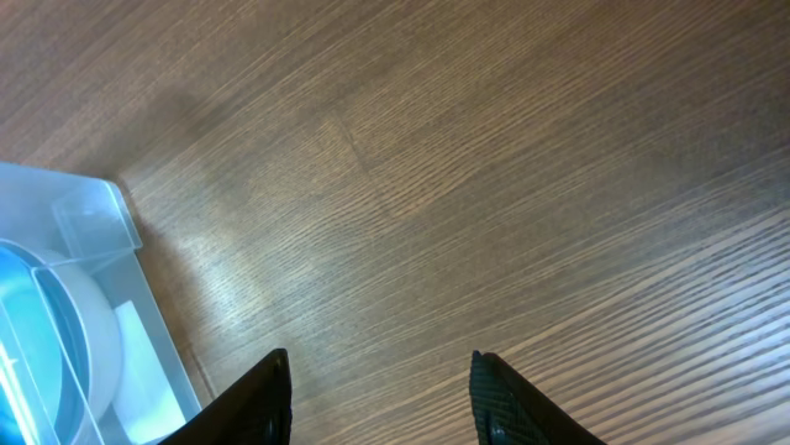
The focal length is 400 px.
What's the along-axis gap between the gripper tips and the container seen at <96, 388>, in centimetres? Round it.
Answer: 15 cm.
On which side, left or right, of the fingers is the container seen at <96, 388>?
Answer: Left.
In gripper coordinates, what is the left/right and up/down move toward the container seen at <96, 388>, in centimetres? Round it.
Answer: 23 cm to the left, then 17 cm down.
